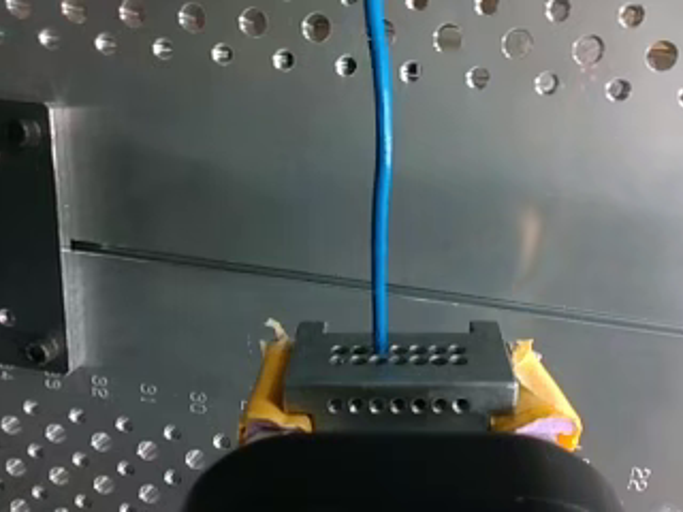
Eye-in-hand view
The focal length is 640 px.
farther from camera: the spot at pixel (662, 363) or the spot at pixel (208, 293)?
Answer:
the spot at pixel (208, 293)
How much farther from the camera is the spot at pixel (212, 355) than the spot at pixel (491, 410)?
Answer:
5.1 inches
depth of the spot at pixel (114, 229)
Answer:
9.2 inches
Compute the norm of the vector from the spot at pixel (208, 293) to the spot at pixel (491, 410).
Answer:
5.6 inches
